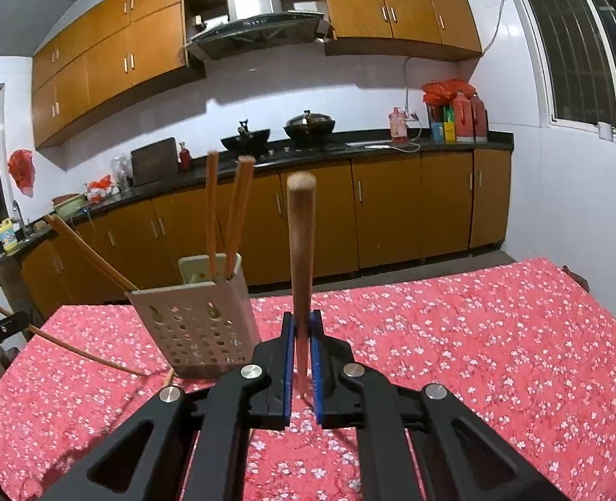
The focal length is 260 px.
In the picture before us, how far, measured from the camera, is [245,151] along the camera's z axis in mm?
1464

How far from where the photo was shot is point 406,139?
167.0 cm

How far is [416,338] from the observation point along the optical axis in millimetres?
321

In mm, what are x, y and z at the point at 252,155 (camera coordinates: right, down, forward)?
(-326, -568, 1486)

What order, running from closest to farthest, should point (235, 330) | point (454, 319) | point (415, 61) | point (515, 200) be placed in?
point (235, 330) < point (454, 319) < point (515, 200) < point (415, 61)

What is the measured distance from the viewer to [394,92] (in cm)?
164.7

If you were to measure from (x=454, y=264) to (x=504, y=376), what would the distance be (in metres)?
1.549

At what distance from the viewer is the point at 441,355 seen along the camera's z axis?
28.4 centimetres

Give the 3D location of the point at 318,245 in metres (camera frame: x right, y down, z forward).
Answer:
(0.057, -0.029, 1.509)

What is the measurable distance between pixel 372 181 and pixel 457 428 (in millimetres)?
1411

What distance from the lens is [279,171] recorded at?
1318 millimetres

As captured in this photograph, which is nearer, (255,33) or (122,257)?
(255,33)

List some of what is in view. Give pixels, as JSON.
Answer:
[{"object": "window", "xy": [582, 47]}]

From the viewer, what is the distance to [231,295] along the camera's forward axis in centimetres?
24.4

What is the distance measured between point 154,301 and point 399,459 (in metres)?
0.266

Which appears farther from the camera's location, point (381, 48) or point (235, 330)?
point (381, 48)

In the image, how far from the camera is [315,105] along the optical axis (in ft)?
5.498

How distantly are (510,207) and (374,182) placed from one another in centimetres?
106.6
